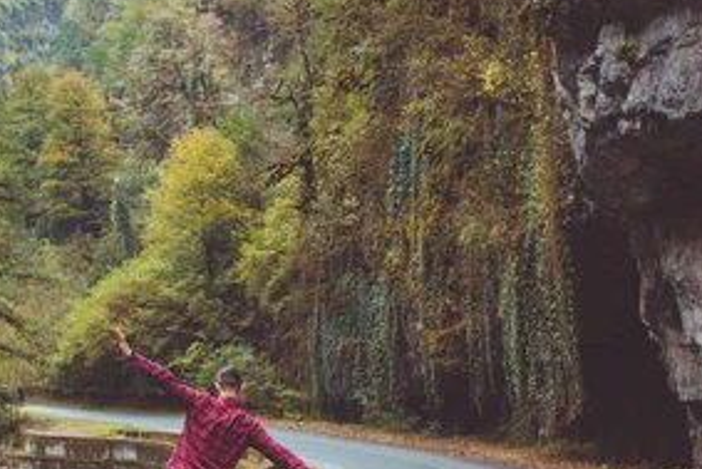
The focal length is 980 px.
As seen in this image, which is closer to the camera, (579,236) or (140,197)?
(579,236)

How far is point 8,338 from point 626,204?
83.9 feet

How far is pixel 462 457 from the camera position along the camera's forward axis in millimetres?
22370

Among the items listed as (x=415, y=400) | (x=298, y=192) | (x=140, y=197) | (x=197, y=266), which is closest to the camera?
(x=415, y=400)

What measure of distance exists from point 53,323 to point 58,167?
21351 millimetres

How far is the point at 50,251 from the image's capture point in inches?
2170

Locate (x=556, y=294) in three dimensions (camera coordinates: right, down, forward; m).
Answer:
(4.09, 1.23, 20.52)

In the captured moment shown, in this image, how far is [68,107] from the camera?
68.7m

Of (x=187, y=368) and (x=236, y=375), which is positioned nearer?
(x=236, y=375)

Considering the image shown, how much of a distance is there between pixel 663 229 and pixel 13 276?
60.2 feet

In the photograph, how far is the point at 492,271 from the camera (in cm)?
2347

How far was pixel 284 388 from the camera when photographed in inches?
1456

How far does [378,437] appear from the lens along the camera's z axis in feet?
90.5

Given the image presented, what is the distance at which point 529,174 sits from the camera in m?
21.9

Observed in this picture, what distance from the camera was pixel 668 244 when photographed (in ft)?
59.8

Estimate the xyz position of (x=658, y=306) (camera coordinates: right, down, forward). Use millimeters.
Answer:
(5546, 1346, 18847)

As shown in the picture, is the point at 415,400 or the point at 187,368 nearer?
the point at 415,400

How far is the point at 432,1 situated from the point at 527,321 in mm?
11339

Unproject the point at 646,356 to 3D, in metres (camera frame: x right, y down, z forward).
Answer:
(6.51, 2.75, 22.92)

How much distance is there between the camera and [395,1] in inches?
1209

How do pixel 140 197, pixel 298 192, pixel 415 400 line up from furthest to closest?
pixel 140 197 > pixel 298 192 > pixel 415 400

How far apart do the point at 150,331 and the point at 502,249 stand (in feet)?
80.0

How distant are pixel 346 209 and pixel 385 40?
217 inches
